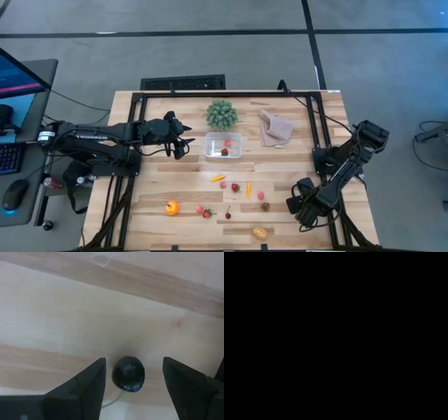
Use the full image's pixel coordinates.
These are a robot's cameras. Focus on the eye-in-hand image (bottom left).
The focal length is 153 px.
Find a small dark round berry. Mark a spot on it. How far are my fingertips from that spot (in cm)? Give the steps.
Where the fingertips would meet: at (135, 362), depth ~ 10.9 cm
Small dark round berry: at (129, 374), depth ~ 10.5 cm
Ahead = object depth - fingertip depth = 10.5 - 10.9 = -0.4 cm
Right of the fingertips ~ -0.5 cm
Down from the fingertips ~ 0.7 cm
Distance = sqrt(ahead**2 + right**2 + down**2) = sqrt((-0.4)**2 + (-0.5)**2 + 0.7**2) = 0.9 cm
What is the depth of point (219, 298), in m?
0.12
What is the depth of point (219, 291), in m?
0.12
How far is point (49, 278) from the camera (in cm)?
9.8
